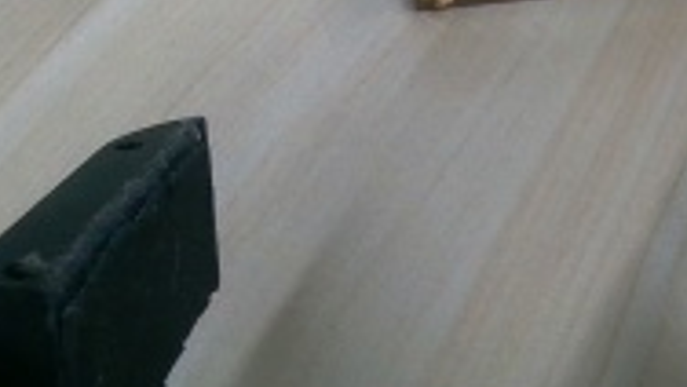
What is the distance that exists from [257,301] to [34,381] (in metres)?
0.059

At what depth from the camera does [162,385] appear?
0.279 feet

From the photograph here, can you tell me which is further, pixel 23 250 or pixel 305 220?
pixel 305 220

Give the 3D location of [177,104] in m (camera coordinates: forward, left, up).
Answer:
(0.139, 0.028, 0.016)

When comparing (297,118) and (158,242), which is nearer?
(158,242)

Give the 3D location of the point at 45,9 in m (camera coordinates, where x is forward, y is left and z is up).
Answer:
(0.148, 0.053, 0.033)

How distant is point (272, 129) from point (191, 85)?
0.055 feet

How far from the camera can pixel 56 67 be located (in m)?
0.143

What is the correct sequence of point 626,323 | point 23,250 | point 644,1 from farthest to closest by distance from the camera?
point 644,1 > point 626,323 > point 23,250

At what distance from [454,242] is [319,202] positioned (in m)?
0.023

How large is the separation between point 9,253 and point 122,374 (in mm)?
15

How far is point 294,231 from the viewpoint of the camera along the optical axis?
12.9 centimetres

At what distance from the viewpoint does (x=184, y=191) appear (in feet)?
0.287

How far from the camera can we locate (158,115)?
13.9 cm

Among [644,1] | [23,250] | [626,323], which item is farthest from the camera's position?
[644,1]

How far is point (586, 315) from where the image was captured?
12.1cm

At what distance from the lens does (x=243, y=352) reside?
0.123 m

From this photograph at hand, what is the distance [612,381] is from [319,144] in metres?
0.060

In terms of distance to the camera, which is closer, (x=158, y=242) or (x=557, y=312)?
(x=158, y=242)

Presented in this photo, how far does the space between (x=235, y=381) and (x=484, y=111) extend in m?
0.058

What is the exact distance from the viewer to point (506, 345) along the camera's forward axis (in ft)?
0.394

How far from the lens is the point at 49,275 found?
0.066 meters

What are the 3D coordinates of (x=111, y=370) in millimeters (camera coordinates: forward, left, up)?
(74, 20, -15)
